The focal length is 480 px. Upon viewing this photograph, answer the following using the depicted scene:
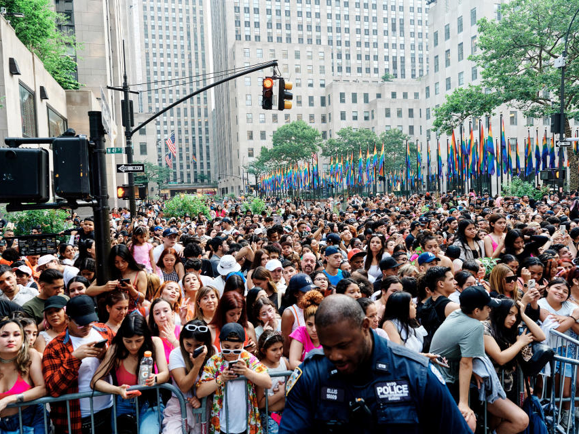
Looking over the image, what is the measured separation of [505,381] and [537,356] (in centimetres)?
37

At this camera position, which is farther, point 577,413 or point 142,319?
point 577,413

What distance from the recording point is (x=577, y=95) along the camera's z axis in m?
28.6

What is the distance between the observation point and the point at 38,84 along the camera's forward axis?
22.2 m

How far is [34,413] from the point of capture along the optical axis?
403 cm

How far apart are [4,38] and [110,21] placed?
1242 inches

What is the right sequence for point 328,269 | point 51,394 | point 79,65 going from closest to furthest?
point 51,394 < point 328,269 < point 79,65

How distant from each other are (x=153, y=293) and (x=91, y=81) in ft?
121

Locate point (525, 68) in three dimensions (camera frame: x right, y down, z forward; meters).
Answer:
(14.62, -9.18, 29.86)

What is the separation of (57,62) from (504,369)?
32.6m

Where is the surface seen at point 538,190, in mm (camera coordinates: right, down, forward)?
(13390, -1403, 25950)

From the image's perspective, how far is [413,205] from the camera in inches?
1087

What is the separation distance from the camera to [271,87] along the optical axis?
11829 mm

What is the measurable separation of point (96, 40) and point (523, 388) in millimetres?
40512

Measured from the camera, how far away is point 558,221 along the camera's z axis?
12172 millimetres

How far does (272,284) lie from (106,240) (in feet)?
9.15

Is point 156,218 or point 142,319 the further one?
point 156,218

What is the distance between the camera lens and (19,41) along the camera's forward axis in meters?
19.3

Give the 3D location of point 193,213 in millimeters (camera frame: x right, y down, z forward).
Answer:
(-4289, -165, 21232)

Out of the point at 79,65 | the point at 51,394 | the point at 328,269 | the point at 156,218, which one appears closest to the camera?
the point at 51,394

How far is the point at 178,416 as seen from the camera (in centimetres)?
412

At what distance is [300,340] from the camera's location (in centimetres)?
466

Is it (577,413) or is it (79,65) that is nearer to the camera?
(577,413)
